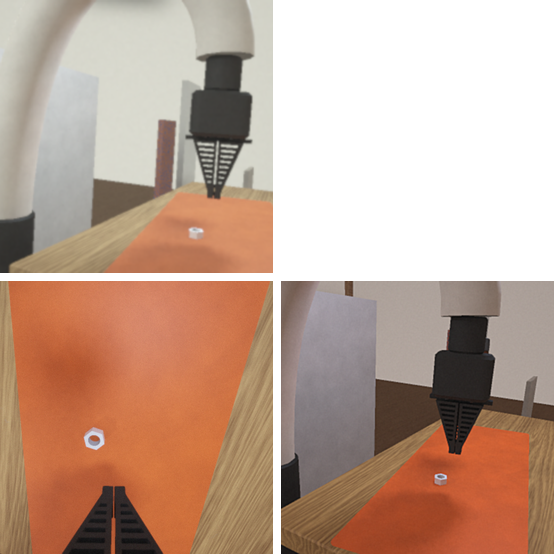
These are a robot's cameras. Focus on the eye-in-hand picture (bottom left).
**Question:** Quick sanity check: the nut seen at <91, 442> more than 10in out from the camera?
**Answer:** No.

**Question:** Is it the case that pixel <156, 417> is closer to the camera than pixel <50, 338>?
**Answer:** No.

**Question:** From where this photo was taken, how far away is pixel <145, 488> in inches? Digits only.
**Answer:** 9.8

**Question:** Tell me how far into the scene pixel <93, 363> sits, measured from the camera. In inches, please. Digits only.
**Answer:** 7.6

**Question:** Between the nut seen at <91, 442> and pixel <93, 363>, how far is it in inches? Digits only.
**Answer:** 3.3

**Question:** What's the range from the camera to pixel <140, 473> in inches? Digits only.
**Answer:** 9.5

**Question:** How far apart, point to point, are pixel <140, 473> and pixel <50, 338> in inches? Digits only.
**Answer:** 6.7

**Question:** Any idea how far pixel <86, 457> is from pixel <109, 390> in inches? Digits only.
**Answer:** 3.2

